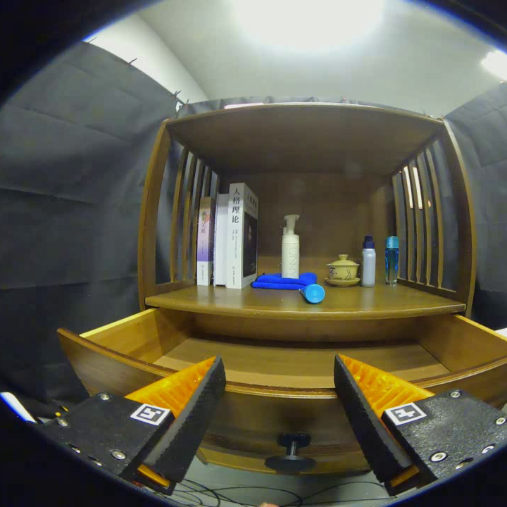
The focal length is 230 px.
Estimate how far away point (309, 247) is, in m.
0.673
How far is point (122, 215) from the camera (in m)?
0.847
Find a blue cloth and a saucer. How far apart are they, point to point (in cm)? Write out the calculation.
Blue cloth: at (267, 280), depth: about 53.0 cm
Saucer: at (355, 280), depth: about 53.8 cm
Difference across the image: about 21.1 cm
Depth difference = 53.8 - 53.0 = 0.8 cm
Distance = sqrt(difference across the image^2 + depth difference^2) = sqrt(21.1^2 + 0.8^2) = 21.1 cm
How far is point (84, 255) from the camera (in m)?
0.685
